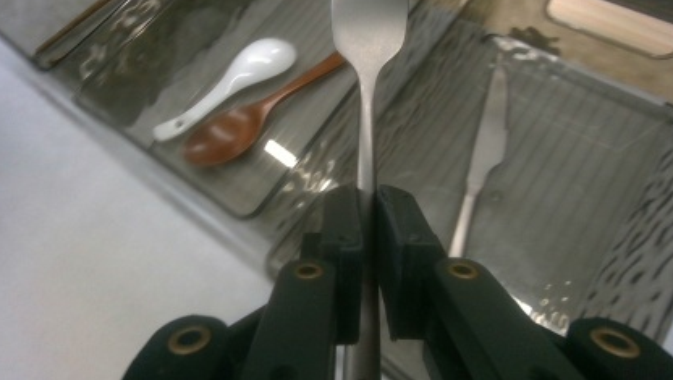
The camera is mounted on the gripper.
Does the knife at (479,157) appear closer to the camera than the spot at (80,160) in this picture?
Yes.
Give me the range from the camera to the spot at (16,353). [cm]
24.2
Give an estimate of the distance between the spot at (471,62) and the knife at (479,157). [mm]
86
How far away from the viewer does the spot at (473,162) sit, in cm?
25.3
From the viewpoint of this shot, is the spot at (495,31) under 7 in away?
No.
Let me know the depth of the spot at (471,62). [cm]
28.4
